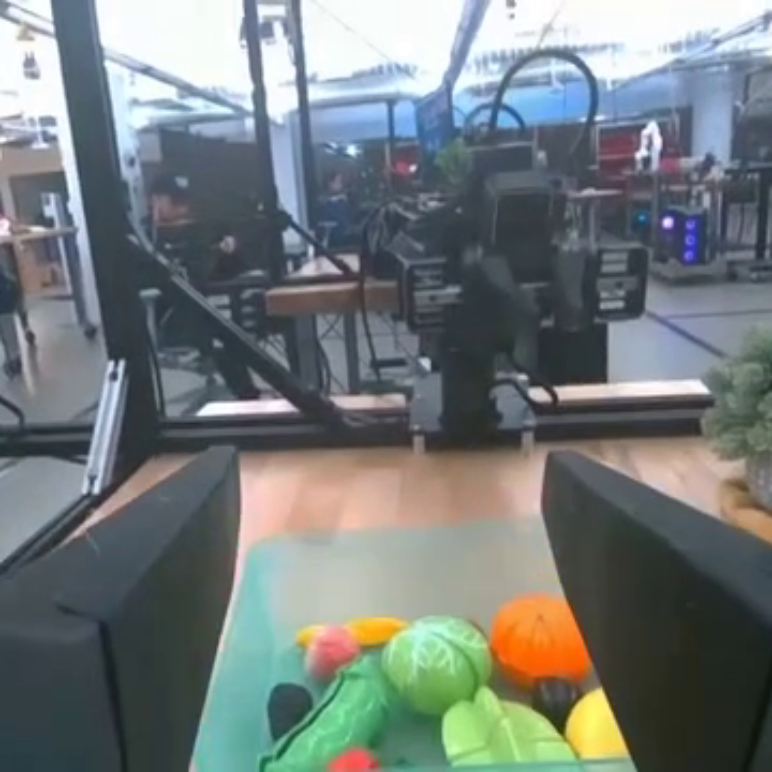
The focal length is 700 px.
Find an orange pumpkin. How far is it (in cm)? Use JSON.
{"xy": [537, 642], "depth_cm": 35.0}
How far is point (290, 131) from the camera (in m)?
3.10
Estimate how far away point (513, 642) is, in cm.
35.6
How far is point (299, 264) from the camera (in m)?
2.37
